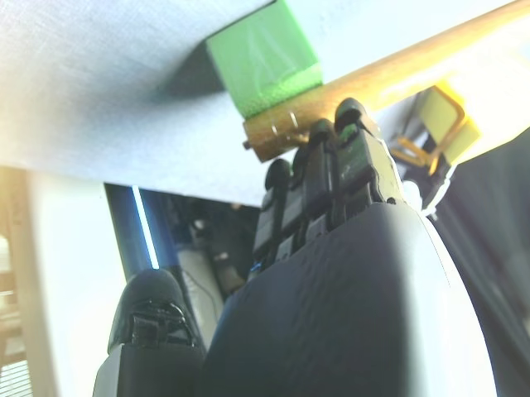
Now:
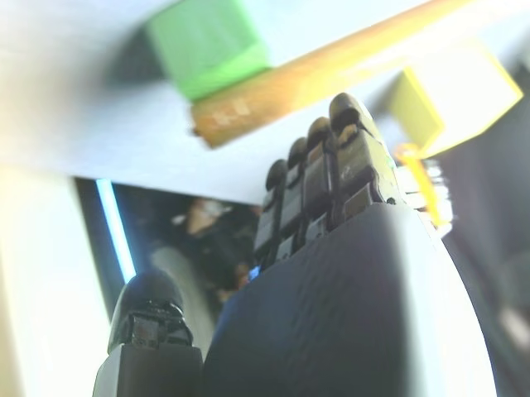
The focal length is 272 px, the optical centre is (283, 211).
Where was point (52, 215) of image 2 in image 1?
[103, 218]
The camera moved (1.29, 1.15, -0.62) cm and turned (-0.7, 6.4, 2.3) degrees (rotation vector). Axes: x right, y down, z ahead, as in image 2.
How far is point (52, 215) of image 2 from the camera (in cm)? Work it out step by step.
Match in image 1: (103, 218)
Lens distortion: small
With the camera's turn undone = (103, 218) rotated by (0.7, -6.4, -2.3) degrees = (56, 224)
Shift in y = 224 - 215 = 9 px, too small to triangulate
Depth by eye ≈ 37.7 cm
